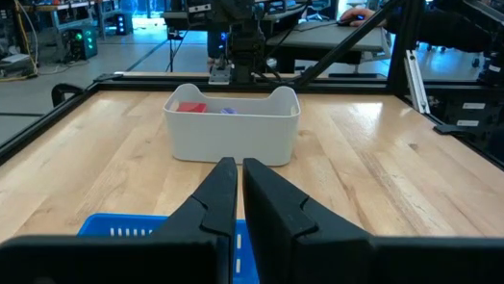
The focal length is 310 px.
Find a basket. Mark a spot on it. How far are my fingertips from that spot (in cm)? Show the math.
Where the fingertips would meet: pixel (237, 168), depth ≈ 11.0 cm
Basket: pixel (251, 134), depth ≈ 43.2 cm
Forward = object depth - fingertip depth = 43.2 - 11.0 = 32.2 cm
Right of the fingertips ≈ 5.0 cm
Down from the fingertips ≈ 0.9 cm
Straight-line distance = √(forward² + right² + down²) = √(32.2² + 5.0² + 0.9²) = 32.6 cm
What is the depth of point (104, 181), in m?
0.437
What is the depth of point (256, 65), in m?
0.768
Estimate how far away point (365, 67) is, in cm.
101.1
